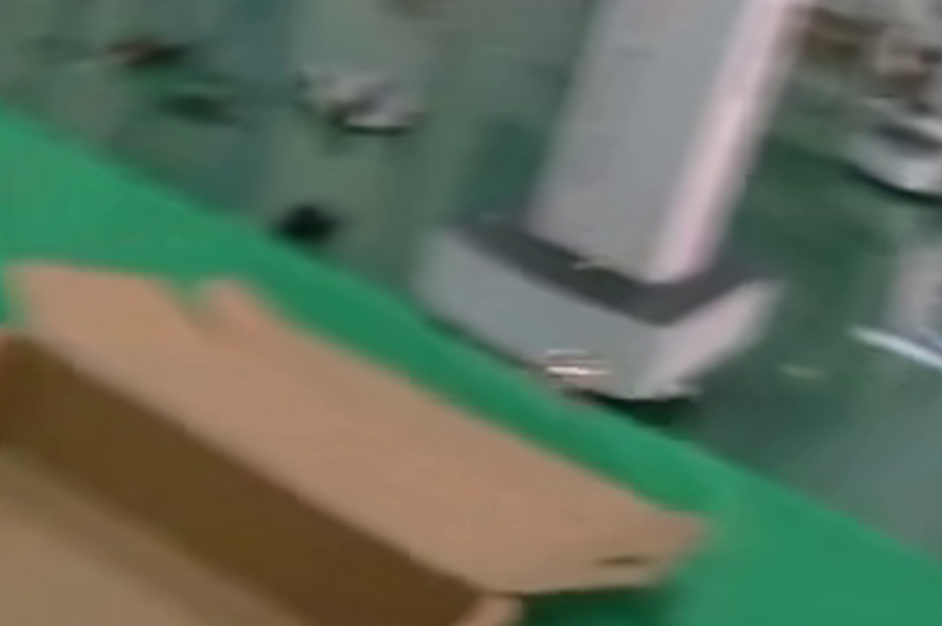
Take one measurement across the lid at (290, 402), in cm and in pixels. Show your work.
Actual size ~ 31.5 cm
Opposite edges: (24, 266), (644, 583)
Size in pixels = sqrt((644 - 24)**2 + (583 - 266)**2) = 696 px
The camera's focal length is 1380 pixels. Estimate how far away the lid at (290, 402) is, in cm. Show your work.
Distance from the camera = focal length * actual size / size in pixels = 1380 * 31.5 / 696 = 62.5 cm
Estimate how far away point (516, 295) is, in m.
2.530
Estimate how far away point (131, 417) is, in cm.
56.1
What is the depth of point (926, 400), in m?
3.339
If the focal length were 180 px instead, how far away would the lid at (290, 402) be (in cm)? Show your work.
Distance from the camera = focal length * actual size / size in pixels = 180 * 31.5 / 696 = 8.1 cm
